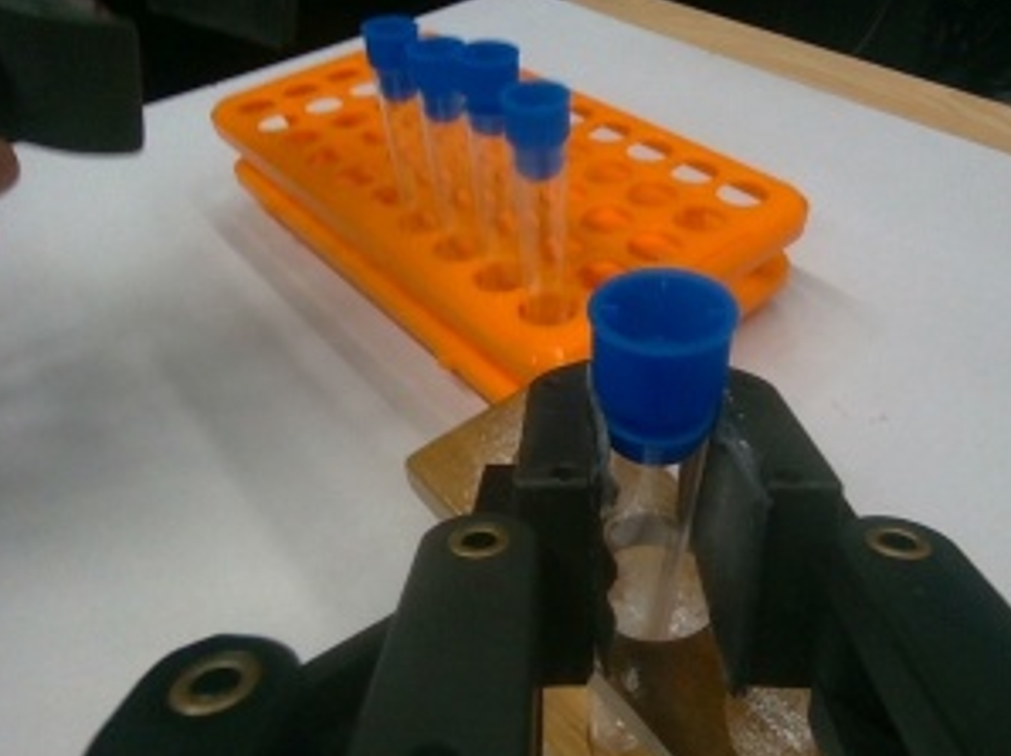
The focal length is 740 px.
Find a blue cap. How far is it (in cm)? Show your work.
Location: (659, 310)
Edges: (663, 269), (663, 462)
Span in pixels = 462 − 269 = 193 px
Actual span ≈ 2.0 cm
Depth = focal length × actual span ÷ span in pixels = 740 × 2.0 ÷ 193 = 7.7 cm
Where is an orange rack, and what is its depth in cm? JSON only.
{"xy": [670, 205], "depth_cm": 25.6}
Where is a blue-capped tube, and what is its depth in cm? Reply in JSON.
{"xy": [534, 100], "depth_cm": 16.8}
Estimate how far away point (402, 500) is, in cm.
23.0
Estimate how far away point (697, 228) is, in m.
0.26
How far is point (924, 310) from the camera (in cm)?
28.2
